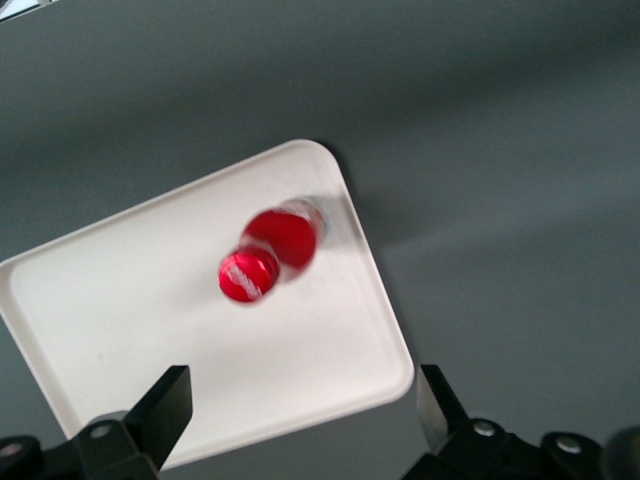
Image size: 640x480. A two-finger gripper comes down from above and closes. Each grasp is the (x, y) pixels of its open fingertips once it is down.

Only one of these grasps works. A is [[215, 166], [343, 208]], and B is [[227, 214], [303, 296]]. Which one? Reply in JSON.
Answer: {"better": "B", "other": "misses"}

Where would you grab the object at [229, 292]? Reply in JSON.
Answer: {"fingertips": [[233, 223], [301, 282]]}

